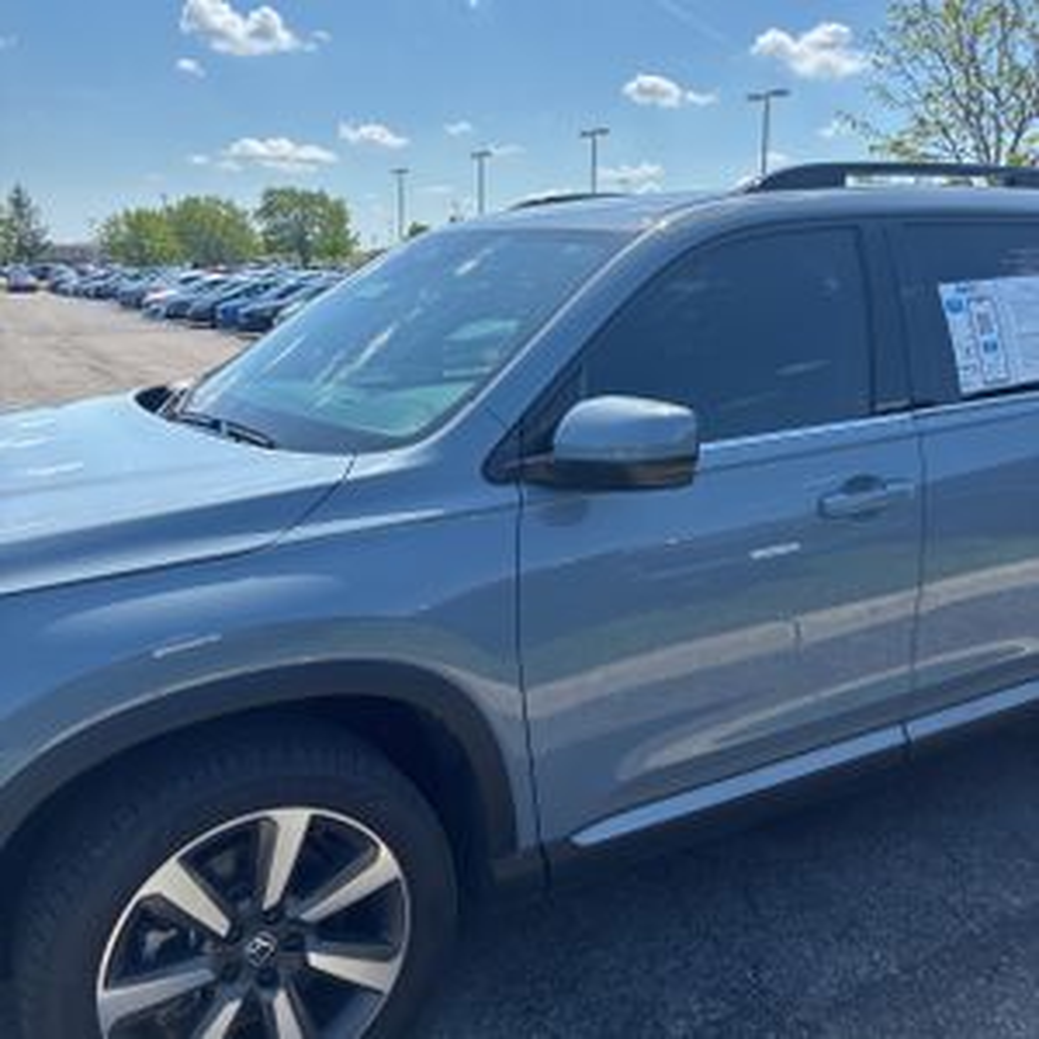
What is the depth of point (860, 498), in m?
2.135
